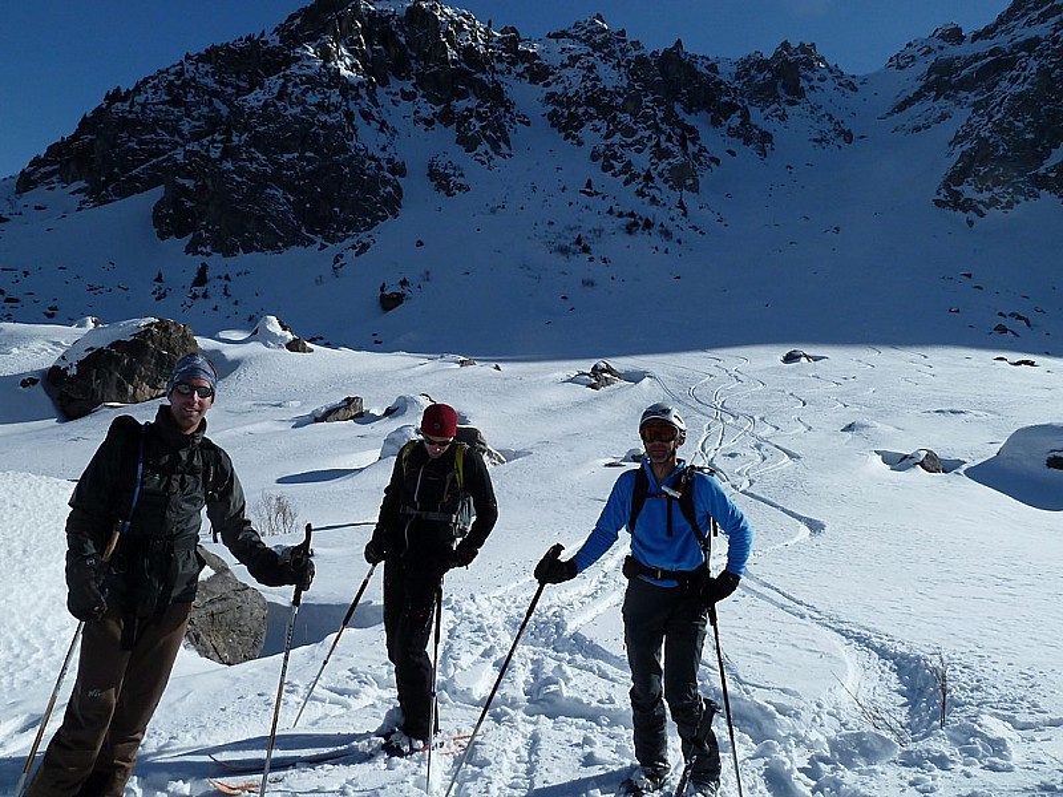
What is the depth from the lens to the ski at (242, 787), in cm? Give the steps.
Opposite edges: (209, 782), (268, 783)
Actual size across the view ≈ 30.7 cm
Size in the image = √((268 − 209)² + (783 − 782)²) = 59 px
Focal length ≈ 670 px
Depth = focal length × actual size ÷ size in the image = 670 × 30.7 ÷ 59 = 348.6 cm
